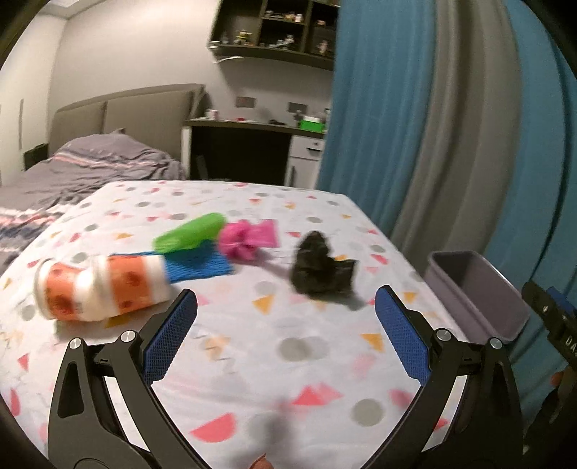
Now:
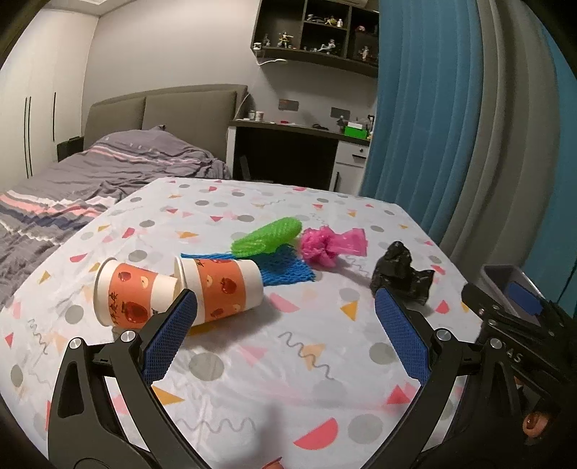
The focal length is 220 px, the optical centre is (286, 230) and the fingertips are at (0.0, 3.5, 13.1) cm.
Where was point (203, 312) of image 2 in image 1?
[115, 304]
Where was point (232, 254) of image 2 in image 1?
[156, 252]
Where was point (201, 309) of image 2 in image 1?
[112, 301]
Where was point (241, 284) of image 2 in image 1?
[144, 277]
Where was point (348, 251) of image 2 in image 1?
[261, 243]
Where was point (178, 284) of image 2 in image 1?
[94, 278]
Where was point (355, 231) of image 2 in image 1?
[266, 223]
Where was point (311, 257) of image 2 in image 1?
[229, 251]
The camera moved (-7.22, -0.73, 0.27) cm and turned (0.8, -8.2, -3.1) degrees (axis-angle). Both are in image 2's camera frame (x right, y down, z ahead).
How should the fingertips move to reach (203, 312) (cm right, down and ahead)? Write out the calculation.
Match in image 1: (115, 304)
Lens distortion: too large to triangulate
Depth by eye: about 17.0 cm
Right of the camera: about -7.1 cm
Down from the camera: about 7.0 cm
From the fingertips = (right, down, depth) - fingertips = (-7.1, 7.0, 17.0) - (0.0, 3.5, 13.1) = (-7.1, 3.5, 3.9) cm
Between the fingers? no
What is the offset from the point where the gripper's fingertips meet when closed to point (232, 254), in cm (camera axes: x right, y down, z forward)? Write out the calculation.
Match in image 1: (156, 252)
Lens distortion: too large to triangulate
Depth by eye: about 29.3 cm
Right of the camera: about -7.4 cm
Down from the camera: about 3.4 cm
From the fingertips = (right, down, depth) - fingertips = (-7.4, 3.4, 29.3) - (0.0, 3.5, 13.1) = (-7.4, -0.1, 16.2) cm
Between the fingers? no
